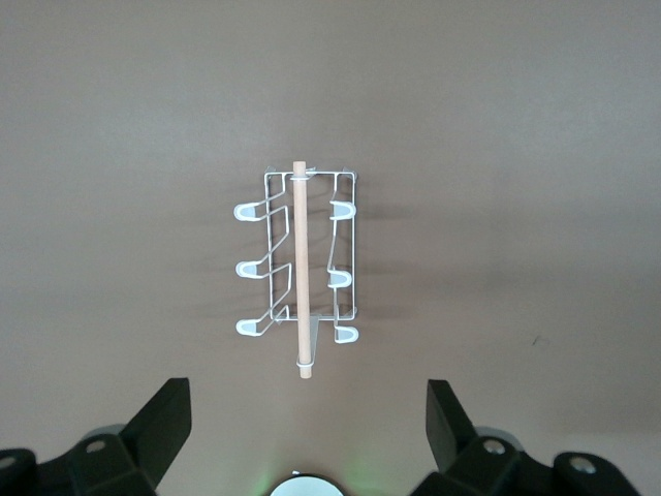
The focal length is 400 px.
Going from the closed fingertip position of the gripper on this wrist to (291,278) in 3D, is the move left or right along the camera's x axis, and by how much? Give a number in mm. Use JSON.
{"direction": "left", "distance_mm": 56}

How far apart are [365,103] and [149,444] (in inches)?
21.18

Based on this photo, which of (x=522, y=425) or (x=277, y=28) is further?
(x=522, y=425)

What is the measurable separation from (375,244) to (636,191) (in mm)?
397

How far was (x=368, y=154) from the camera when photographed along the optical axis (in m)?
0.587

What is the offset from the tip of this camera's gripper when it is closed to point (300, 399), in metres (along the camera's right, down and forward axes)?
(-0.047, 0.186, 0.510)

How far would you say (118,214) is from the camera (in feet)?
2.009

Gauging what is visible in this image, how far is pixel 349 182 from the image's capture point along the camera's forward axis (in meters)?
0.593

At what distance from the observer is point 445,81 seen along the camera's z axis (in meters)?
0.564

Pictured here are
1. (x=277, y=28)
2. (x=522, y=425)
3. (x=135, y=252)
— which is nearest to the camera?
(x=277, y=28)

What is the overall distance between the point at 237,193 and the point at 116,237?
204 mm

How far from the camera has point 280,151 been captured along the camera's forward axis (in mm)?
589

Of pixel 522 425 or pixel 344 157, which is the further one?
pixel 522 425

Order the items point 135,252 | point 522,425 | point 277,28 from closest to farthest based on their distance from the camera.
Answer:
point 277,28 → point 135,252 → point 522,425

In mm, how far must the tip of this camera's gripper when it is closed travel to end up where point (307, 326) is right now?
297

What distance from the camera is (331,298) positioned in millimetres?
634

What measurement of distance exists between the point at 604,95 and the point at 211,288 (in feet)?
2.129

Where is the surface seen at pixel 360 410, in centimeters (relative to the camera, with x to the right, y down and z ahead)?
(4.6, 26.8, 67.7)

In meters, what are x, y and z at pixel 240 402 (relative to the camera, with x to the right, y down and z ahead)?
(-0.159, 0.255, 0.677)

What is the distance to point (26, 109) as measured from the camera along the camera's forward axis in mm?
581

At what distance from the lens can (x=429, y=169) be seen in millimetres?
591

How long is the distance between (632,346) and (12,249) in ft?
3.294

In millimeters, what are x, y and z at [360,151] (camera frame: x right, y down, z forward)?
(40, -148, 587)

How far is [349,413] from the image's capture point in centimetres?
67.8

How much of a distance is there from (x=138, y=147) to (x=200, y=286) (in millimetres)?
229

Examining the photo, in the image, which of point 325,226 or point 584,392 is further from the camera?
point 584,392

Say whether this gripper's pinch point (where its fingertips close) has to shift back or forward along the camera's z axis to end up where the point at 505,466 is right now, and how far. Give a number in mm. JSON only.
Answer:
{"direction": "back", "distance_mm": 67}
